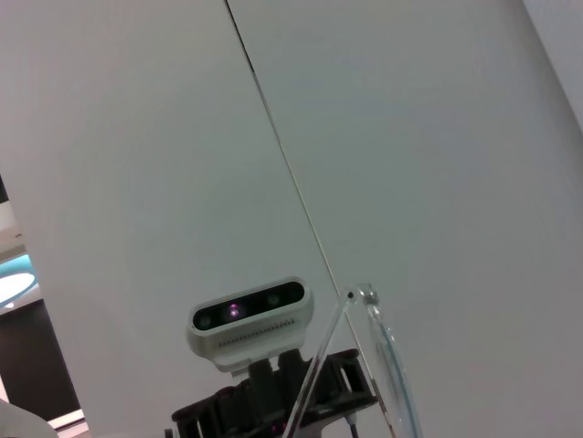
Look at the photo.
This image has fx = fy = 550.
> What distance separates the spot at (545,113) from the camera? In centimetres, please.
About 69.4 centimetres from the camera.
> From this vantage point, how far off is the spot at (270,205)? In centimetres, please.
The camera is 73.1 centimetres from the spot at (270,205).
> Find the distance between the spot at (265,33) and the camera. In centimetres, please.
It's about 74.2 centimetres away.
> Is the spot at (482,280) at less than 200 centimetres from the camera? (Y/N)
Y
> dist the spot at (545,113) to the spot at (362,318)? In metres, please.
My estimate is 0.344 metres.
